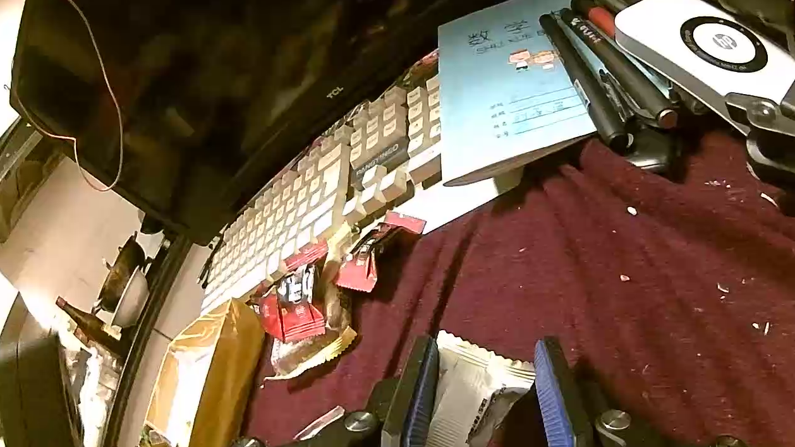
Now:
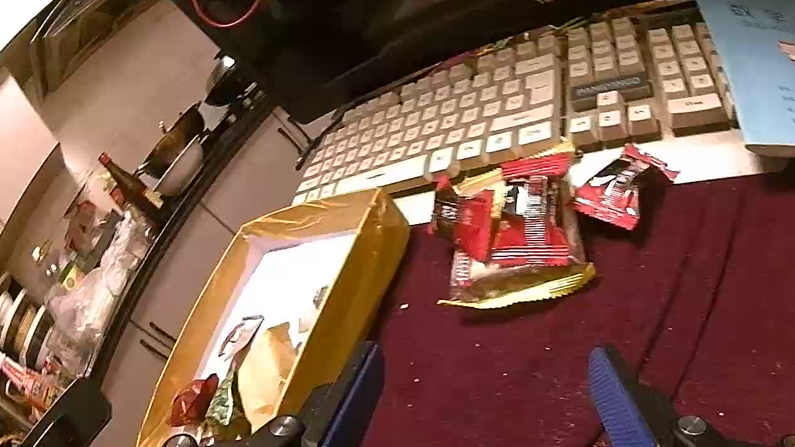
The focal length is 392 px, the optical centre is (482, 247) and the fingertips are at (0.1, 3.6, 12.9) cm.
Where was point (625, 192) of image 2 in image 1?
[366, 260]
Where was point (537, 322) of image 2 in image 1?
[326, 381]
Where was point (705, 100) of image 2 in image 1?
[435, 148]
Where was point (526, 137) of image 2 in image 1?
[318, 229]
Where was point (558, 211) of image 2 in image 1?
[317, 291]
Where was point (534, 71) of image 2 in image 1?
[329, 164]
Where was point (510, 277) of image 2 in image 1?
[299, 351]
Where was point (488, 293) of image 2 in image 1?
[291, 366]
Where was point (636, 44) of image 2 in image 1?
[398, 111]
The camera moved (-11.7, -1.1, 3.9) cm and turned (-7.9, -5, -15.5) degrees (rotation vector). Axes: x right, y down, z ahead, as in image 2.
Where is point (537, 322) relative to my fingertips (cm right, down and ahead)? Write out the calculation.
In image 1: (326, 381)
Lens distortion: too large to triangulate
Estimated depth ≈ 18.8 cm
Right of the camera = (x - centre x) * depth / focal length = (537 - 482) * 18.8 / 392 = 2.6 cm
Down from the camera = (y - centre y) * depth / focal length = (322 - 247) * 18.8 / 392 = 3.6 cm
From the fingertips = (right, down, depth) - fingertips = (2.6, 3.6, 18.8) - (0.1, 3.6, 12.9) = (2.5, 0.0, 5.9) cm
Would closing now pinch that exact spot? no
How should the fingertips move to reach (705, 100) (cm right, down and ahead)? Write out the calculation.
In image 1: (435, 148)
Lens distortion: too large to triangulate
Estimated depth ≈ 19.1 cm
Right of the camera ≈ 13.1 cm
Down from the camera ≈ -8.7 cm
From the fingertips = (right, down, depth) - fingertips = (13.1, -8.7, 19.1) - (0.1, 3.6, 12.9) = (13.0, -12.3, 6.2) cm
Would closing now pinch that exact spot? no
